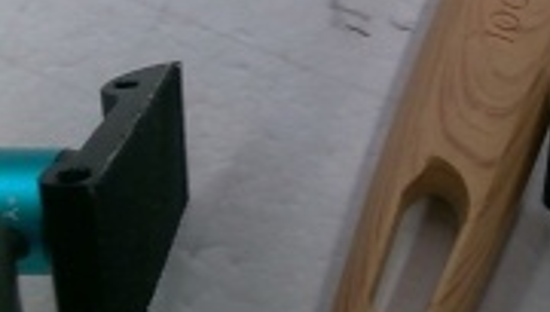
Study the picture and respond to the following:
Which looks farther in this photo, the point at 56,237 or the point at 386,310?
the point at 386,310

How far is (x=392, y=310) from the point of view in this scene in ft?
0.337

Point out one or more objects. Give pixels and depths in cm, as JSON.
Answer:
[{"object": "smooth wooden handle", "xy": [505, 41], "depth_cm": 8.8}]

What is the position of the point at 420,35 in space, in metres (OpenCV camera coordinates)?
(0.026, -0.022, 0.117)

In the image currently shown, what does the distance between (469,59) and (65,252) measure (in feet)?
0.184

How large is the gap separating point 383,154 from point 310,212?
0.021 metres

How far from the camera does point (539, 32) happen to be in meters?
0.088

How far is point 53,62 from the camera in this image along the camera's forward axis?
11.7 cm

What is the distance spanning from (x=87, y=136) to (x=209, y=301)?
1.35 inches

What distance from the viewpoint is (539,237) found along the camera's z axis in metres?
0.106

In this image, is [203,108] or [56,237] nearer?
[56,237]

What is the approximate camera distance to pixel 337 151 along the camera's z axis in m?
0.111

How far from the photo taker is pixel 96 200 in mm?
65

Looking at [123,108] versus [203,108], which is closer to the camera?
[123,108]

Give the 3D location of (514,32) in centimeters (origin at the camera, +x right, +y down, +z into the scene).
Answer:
(3.3, -1.7, 8.8)

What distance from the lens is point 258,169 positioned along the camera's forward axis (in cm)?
11.0

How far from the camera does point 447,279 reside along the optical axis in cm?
8.4

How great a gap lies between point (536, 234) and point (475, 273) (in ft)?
0.085
